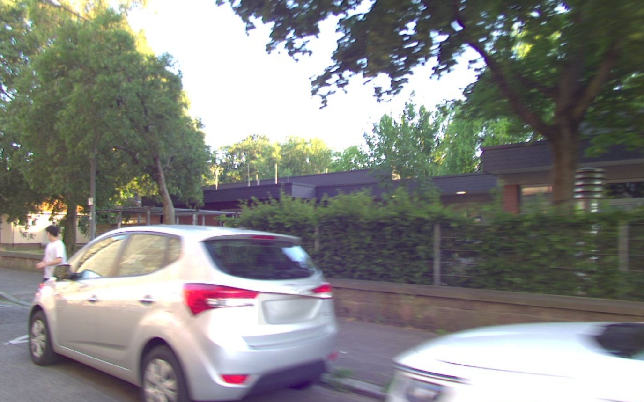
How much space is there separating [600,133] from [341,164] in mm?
55940

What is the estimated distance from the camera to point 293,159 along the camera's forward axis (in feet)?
233

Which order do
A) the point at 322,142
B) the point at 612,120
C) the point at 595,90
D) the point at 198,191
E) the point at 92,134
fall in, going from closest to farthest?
1. the point at 595,90
2. the point at 612,120
3. the point at 92,134
4. the point at 198,191
5. the point at 322,142

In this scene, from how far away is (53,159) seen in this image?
13879 mm

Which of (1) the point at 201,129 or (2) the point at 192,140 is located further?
(1) the point at 201,129

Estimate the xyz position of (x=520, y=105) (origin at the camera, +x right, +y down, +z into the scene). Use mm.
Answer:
(3007, -1402, 7413)

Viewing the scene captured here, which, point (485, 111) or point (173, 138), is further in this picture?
point (173, 138)

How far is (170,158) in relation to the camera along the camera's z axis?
16.7m

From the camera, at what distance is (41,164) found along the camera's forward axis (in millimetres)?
15123

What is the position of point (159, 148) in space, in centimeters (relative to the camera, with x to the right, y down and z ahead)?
(-448, -141, 1262)

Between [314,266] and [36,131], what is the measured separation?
45.0 feet

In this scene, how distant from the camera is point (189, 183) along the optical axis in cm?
1661

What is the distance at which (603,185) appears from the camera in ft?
20.8

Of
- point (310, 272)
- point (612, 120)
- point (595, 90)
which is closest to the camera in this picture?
point (310, 272)

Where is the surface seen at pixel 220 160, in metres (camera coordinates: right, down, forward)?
(-3.37, -1.32, 15.40)

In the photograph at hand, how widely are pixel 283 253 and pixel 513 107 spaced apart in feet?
20.2

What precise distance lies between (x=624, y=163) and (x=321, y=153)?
58605 millimetres

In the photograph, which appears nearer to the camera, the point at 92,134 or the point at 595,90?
the point at 595,90

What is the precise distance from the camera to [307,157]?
69545 millimetres

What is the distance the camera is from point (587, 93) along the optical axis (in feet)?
23.6

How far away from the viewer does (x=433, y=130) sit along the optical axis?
49.4 meters

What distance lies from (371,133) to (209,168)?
39159mm

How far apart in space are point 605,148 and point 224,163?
1066 cm
